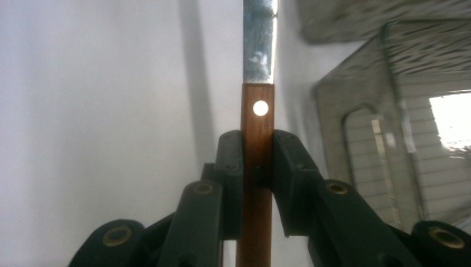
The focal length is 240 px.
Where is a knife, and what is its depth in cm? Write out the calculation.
Pixel: (263, 60)
Edge pixels: (242, 133), (272, 133)
Span in the image = 272 - 242 = 30 px
Real span ≈ 1.1 cm
Distance = focal length · real span / span in the image = 240 · 1.1 / 30 = 8.8 cm
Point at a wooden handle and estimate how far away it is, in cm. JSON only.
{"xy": [253, 244], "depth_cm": 8.8}
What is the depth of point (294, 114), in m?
0.18
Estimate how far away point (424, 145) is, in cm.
19.2
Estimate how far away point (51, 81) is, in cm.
16.1
